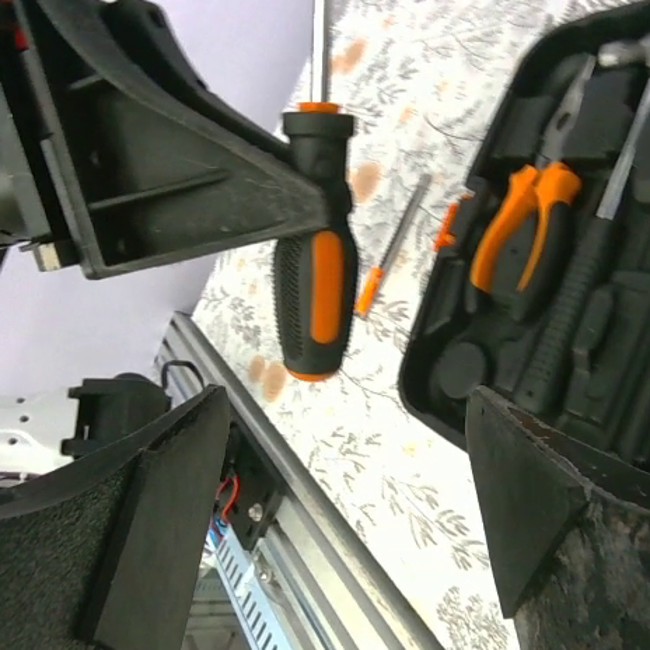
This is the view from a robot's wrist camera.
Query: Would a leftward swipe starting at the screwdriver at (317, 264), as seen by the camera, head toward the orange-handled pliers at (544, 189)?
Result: no
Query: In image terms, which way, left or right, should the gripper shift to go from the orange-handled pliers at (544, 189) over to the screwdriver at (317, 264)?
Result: left
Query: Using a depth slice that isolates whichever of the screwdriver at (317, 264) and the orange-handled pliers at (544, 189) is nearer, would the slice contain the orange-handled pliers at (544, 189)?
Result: no
